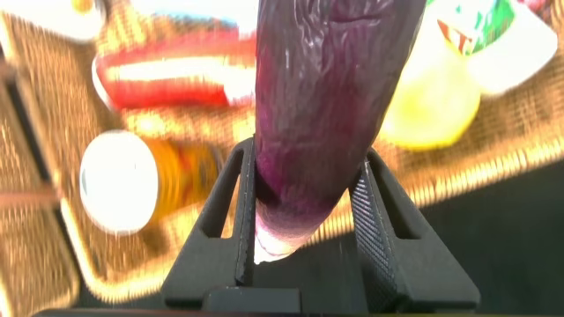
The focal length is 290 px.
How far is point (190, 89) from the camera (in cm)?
21.5
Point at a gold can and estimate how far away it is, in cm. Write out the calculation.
Pixel: (145, 176)
Edges: (140, 229), (155, 139)
Apparent size = sqrt((155 - 140)^2 + (229 - 139)^2) = 91 px
Physical size: about 5.8 cm
Distance from the camera = focal length * physical size / apparent size = 290 * 5.8 / 91 = 18.5 cm
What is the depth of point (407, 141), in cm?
19.0
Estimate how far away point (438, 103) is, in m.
0.17
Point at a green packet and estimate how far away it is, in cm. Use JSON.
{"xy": [474, 21], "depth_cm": 17.6}
